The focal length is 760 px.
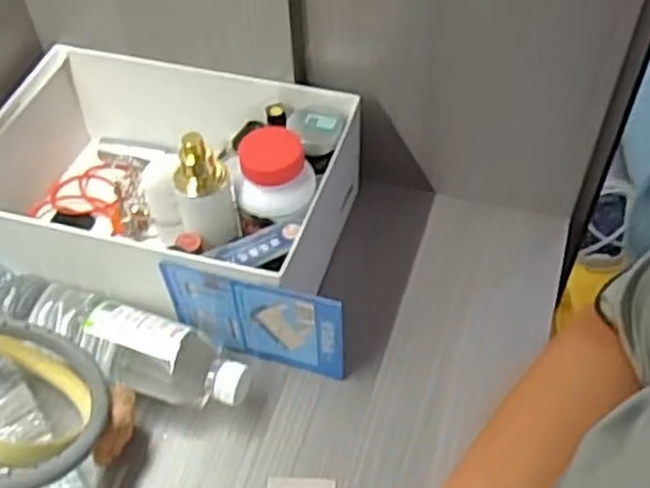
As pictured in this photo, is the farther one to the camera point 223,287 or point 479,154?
point 479,154

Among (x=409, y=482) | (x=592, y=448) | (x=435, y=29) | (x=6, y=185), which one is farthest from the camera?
(x=6, y=185)

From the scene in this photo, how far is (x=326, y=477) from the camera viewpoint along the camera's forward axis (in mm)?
552

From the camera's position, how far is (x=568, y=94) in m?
0.709

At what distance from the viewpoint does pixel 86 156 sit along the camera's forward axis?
779 millimetres

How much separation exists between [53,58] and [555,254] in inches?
19.43

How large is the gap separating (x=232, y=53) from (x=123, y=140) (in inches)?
6.39

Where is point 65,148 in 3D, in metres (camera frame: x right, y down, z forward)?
(-0.266, -0.097, 0.779)

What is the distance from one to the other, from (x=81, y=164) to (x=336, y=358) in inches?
14.56

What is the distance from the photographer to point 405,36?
667 mm

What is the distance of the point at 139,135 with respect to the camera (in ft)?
2.486

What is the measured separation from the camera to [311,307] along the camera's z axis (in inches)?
21.32

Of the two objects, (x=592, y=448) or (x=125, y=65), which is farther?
(x=125, y=65)

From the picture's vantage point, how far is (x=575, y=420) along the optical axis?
0.363m

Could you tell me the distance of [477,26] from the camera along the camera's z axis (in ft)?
2.202

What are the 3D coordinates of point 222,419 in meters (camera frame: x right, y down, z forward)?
(-0.080, 0.137, 0.584)

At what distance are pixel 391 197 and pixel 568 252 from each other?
0.169 meters

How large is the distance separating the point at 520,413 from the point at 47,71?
548 millimetres

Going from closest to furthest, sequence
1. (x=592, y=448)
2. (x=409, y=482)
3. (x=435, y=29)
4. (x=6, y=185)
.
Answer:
(x=592, y=448)
(x=409, y=482)
(x=435, y=29)
(x=6, y=185)

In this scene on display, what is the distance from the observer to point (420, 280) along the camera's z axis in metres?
0.682

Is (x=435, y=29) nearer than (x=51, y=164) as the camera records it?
Yes

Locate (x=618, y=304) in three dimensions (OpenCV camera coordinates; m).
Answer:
(0.141, 0.029, 0.372)

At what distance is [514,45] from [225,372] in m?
0.377
